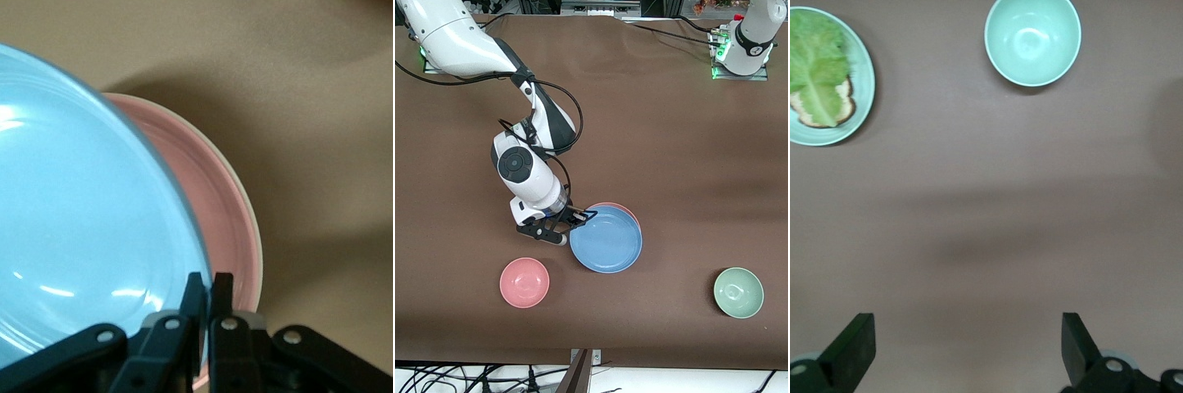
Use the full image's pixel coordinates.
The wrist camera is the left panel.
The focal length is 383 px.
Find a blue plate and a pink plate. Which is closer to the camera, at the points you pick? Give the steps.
Blue plate: pixel (38, 207), depth ≈ 16.6 cm
Pink plate: pixel (221, 207), depth ≈ 20.7 cm
Depths: 16.6 < 20.7
Closer: blue plate
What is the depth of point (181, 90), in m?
0.240
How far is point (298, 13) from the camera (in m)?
0.213
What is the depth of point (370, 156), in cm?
21.5
